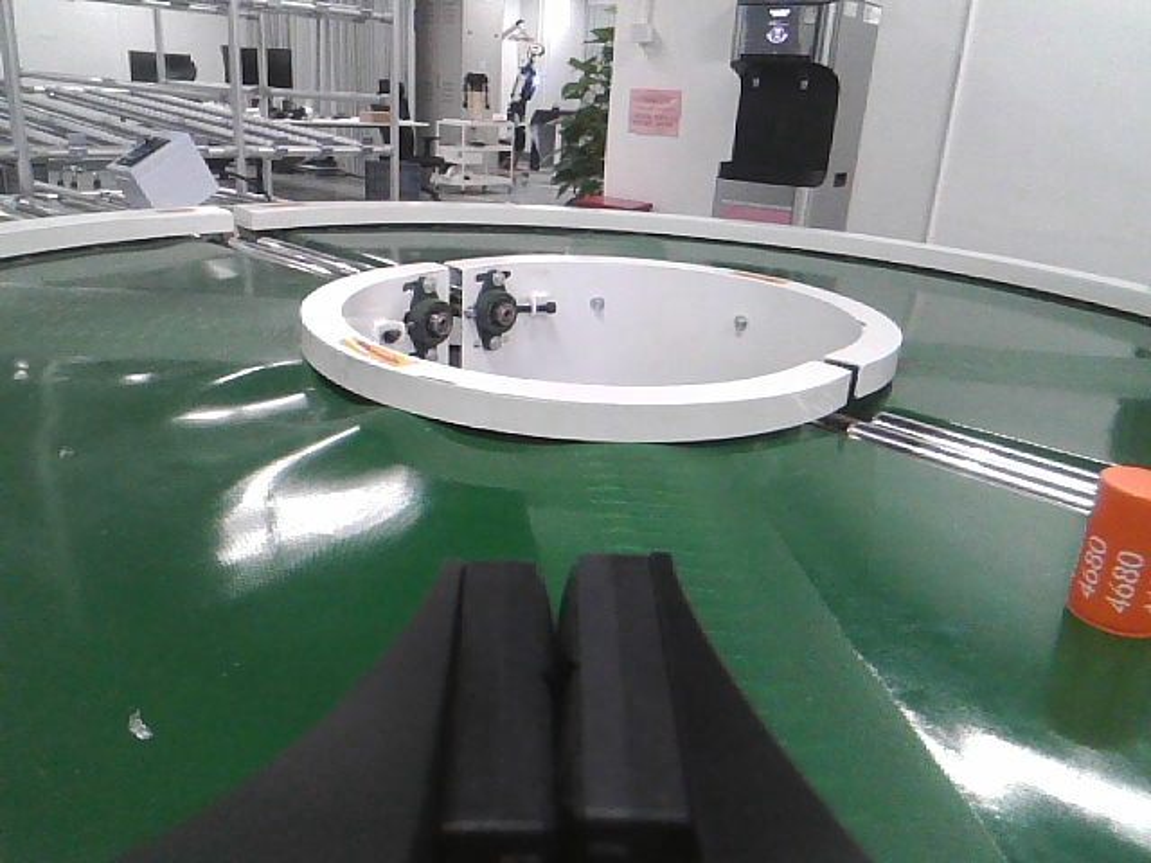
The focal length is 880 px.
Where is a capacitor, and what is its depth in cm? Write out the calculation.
Pixel: (1115, 556)
Edges: (1108, 468), (1108, 633)
Span in pixels = 633 - 468 = 165 px
Physical span ≈ 8.4 cm
Distance from the camera = focal length * physical span / span in pixels = 880 * 8.4 / 165 = 44.8 cm
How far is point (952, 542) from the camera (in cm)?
54.2
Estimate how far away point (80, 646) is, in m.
0.388
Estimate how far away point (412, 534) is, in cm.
50.6
